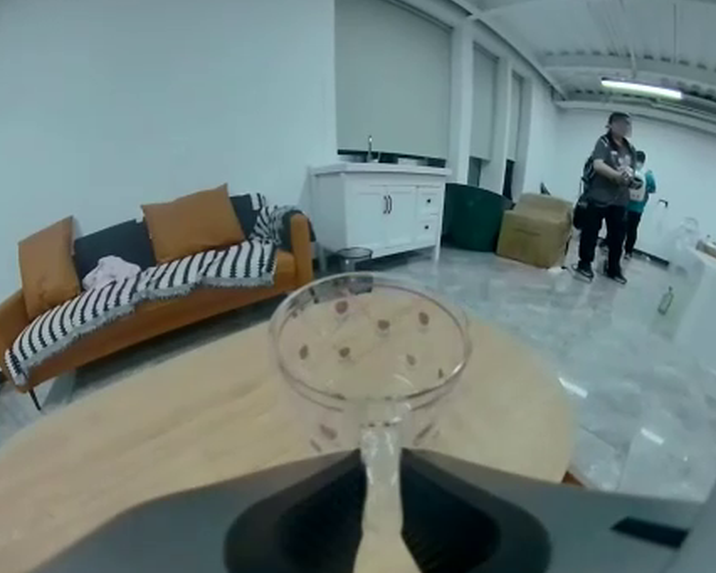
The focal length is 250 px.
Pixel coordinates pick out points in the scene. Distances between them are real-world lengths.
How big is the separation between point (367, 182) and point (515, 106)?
12.021 feet

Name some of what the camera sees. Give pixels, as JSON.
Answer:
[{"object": "clear bowl", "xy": [368, 345]}]

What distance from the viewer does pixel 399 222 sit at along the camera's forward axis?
6.236ft

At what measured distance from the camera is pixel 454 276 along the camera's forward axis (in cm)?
191.3

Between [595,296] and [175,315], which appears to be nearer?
[175,315]

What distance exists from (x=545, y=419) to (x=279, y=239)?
1.352 metres

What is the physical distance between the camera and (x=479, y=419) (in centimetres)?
25.0

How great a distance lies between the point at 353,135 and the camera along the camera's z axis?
2114mm

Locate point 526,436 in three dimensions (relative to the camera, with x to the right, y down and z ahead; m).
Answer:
(0.190, 0.165, 0.218)

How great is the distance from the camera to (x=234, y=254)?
1258 mm

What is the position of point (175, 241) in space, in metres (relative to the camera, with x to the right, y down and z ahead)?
(-1.003, -0.274, 1.277)

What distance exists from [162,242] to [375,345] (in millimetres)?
1567

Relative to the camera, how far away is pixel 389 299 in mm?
148

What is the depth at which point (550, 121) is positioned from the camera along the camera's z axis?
3.705 metres

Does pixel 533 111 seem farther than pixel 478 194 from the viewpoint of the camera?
Yes

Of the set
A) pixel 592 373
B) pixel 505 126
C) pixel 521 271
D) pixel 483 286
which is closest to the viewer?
pixel 592 373

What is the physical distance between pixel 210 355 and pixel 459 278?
72.02 inches

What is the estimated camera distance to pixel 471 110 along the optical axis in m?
2.639
